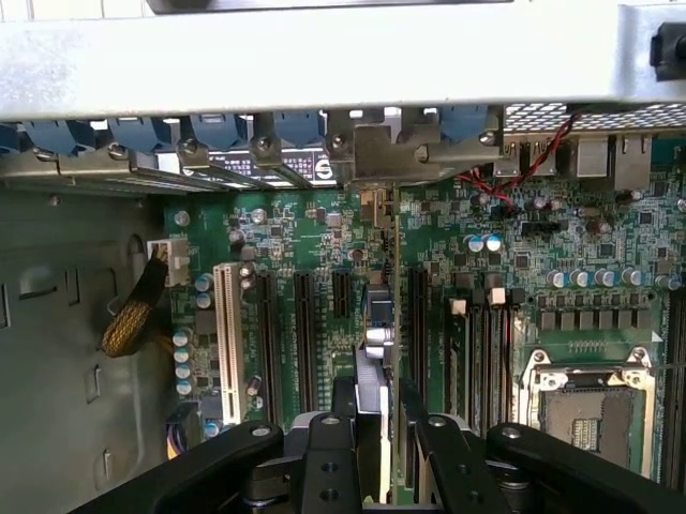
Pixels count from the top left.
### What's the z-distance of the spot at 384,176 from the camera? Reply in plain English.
Estimated at 11.8 cm.

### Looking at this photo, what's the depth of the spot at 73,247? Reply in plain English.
Somewhere near 16.4 cm.

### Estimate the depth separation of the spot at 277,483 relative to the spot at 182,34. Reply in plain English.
About 2.4 cm further away.

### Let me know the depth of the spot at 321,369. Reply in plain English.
It's about 23.6 cm away.

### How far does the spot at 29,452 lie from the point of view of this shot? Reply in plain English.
It's roughly 14.0 cm from the lens.

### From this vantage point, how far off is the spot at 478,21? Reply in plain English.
That's 7.1 cm.

